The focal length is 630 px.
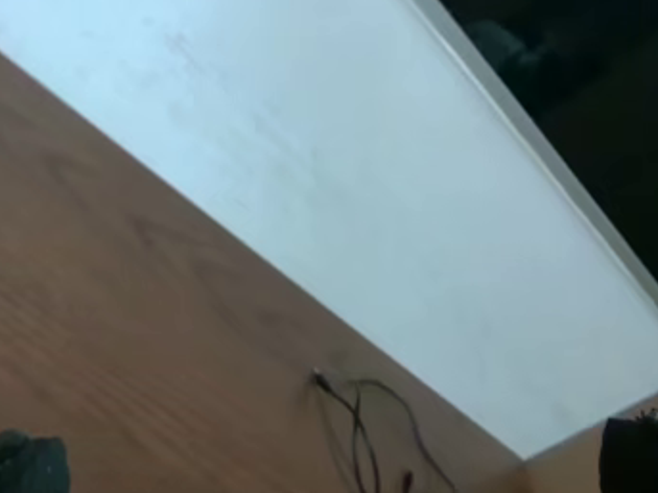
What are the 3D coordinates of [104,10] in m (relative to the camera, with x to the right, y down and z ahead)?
(-0.233, -0.245, 0.632)

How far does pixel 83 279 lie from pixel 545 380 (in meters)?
0.797

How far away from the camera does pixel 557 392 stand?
1.085 meters

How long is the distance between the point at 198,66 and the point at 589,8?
50.1 centimetres

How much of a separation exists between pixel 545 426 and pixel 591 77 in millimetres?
636

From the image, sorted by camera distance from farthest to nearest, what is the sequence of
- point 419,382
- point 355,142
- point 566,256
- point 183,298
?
1. point 419,382
2. point 566,256
3. point 355,142
4. point 183,298

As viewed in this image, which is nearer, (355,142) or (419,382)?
(355,142)

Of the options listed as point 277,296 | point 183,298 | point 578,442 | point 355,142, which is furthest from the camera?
point 578,442

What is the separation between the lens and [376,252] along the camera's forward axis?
2.824 feet

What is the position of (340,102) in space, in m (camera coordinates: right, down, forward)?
(0.013, -0.167, 0.720)

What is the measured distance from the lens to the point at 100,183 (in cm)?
66.1

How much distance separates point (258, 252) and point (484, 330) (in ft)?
1.255

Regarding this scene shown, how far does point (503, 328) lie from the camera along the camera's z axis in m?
0.976

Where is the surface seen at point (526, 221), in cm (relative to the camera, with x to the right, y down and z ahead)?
(26.9, -3.4, 85.2)

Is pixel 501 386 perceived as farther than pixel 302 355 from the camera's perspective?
Yes

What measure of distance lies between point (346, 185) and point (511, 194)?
221mm

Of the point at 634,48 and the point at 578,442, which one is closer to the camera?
the point at 634,48

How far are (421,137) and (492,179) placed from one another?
0.119 metres

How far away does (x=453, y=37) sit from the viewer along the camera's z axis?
0.686m

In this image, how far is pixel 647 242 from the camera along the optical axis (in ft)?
3.330

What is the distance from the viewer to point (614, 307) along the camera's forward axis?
0.971 metres

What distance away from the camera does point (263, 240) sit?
0.832 metres

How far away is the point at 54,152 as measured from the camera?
0.630 metres
